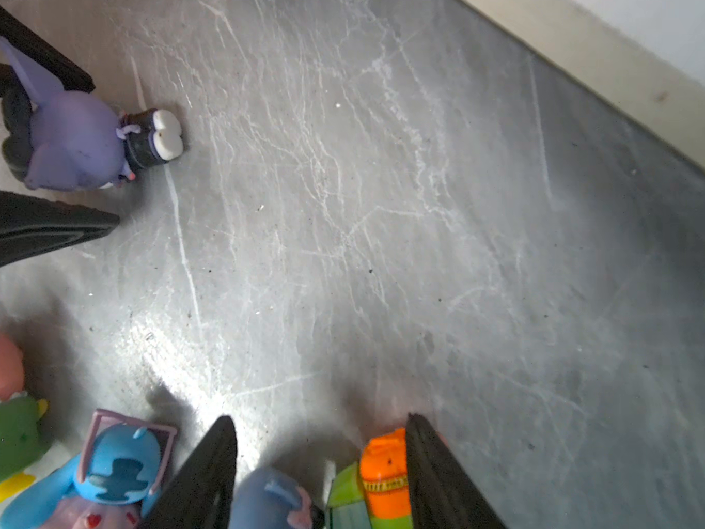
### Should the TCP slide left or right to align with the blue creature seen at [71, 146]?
Left

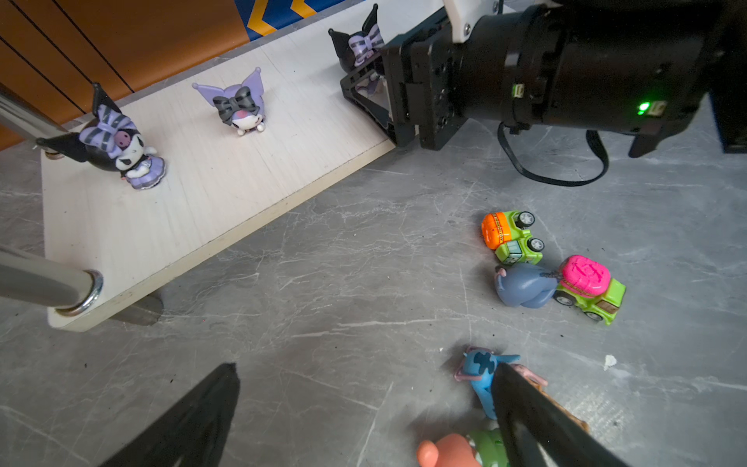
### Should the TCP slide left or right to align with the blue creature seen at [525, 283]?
Right

